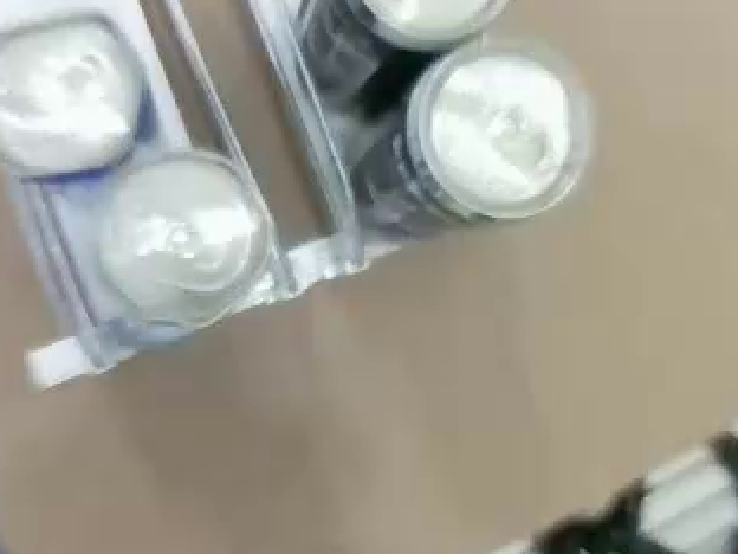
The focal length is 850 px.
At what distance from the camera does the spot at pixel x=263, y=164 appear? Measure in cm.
~38.2 centimeters

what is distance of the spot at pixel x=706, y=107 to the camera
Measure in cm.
~42.7 centimeters

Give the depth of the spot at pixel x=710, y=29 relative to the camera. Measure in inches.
~16.9 inches

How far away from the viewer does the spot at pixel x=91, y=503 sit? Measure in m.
~0.369 meters

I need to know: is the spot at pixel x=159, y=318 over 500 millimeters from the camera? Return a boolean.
false

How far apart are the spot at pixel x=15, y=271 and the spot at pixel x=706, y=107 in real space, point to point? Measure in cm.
~35.5 centimeters

